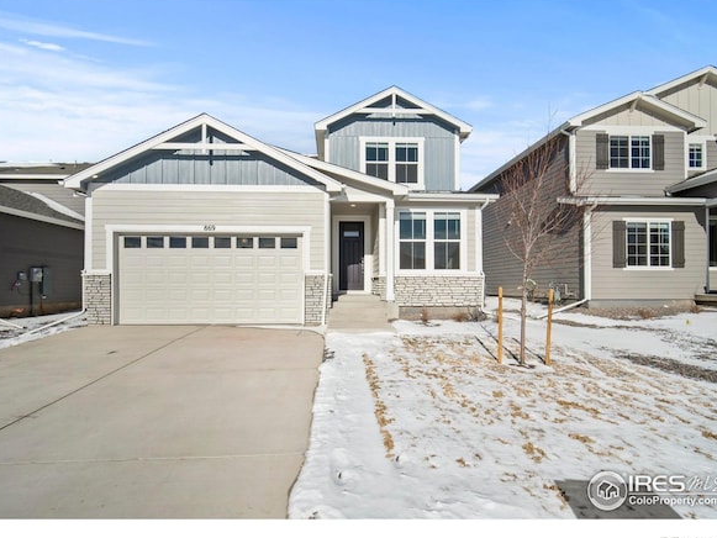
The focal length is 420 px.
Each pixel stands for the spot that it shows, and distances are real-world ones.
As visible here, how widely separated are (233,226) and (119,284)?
3.32 meters

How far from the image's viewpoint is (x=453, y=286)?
41.3ft

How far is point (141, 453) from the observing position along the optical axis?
11.8 ft

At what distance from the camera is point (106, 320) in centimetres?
1053

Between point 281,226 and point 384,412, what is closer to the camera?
point 384,412

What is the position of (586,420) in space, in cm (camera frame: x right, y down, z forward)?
(238, 158, 450)

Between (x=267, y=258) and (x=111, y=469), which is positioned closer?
(x=111, y=469)

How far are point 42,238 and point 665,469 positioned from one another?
56.5 feet

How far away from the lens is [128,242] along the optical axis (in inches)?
424

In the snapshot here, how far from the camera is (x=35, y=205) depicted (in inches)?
568

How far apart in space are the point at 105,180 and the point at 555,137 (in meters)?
14.4

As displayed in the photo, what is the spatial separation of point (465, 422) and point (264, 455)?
2041 millimetres

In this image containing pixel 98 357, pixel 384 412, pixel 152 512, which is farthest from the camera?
pixel 98 357

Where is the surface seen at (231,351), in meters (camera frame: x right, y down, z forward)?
(-2.35, 1.51, 7.71)

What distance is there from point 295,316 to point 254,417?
6479mm

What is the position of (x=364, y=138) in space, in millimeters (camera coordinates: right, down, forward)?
(200, -4437, 14426)

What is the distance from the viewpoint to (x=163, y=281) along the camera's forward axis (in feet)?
35.3

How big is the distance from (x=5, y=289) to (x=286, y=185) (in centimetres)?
951

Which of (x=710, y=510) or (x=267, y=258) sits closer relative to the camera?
(x=710, y=510)

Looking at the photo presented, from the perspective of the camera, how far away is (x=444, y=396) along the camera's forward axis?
204 inches

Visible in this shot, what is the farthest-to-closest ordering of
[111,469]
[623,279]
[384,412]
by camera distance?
1. [623,279]
2. [384,412]
3. [111,469]

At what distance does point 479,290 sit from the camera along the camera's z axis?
12.6m

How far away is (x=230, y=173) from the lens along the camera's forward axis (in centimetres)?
1083
